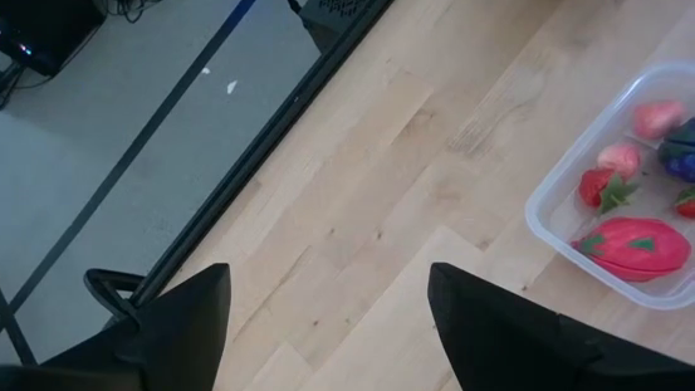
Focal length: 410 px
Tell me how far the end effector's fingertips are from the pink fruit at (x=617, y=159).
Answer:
Around 0.341 m.
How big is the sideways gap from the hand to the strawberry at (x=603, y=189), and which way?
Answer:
Right by 0.237 m.
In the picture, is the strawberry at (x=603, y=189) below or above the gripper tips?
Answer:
Above.
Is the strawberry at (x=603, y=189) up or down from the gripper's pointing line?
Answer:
Down.
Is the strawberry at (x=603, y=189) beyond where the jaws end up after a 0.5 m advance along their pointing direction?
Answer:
No.
